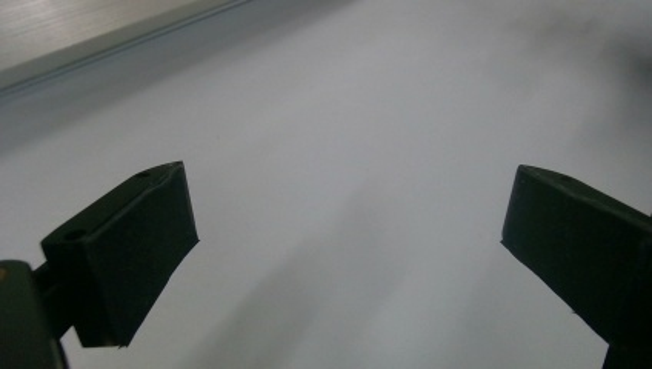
Farther one, the spot at pixel (300, 197) or the spot at pixel (69, 306)?
A) the spot at pixel (69, 306) B) the spot at pixel (300, 197)
B
Where along the depth axis is the spot at pixel (562, 194), counting from the camera?
A) 8 cm B) 16 cm
A
Relative to the camera, is the spot at pixel (231, 48) farther off than the spot at pixel (340, 260)?
A) Yes B) No
A
Give me the depth of the spot at pixel (339, 328).
A) 29 cm B) 14 cm
B
